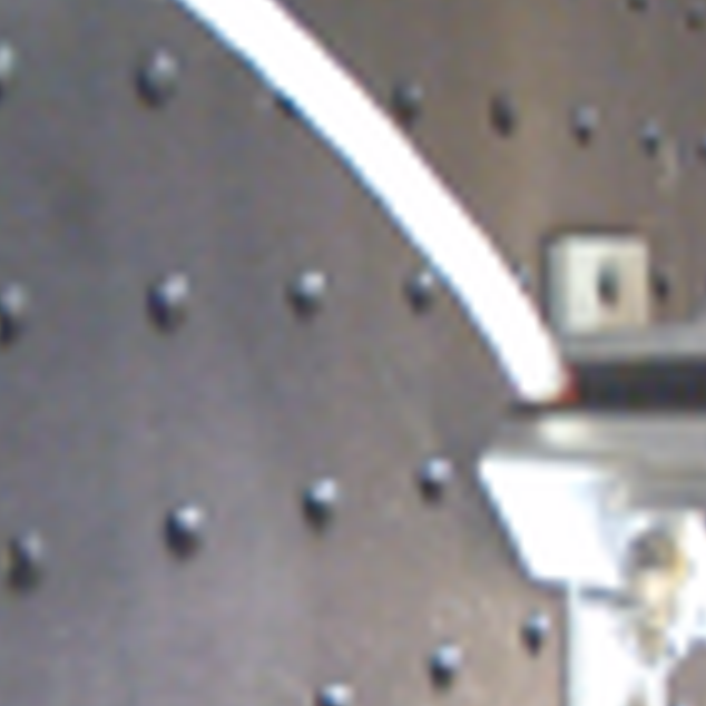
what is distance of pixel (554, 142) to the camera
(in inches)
Approximately 8.0 inches.
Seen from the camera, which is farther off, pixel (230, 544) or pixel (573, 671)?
Pixel (573, 671).
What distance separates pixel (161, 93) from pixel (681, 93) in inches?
Approximately 5.5 inches.
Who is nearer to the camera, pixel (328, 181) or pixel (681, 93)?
Pixel (328, 181).
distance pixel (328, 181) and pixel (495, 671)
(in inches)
Approximately 2.9 inches.
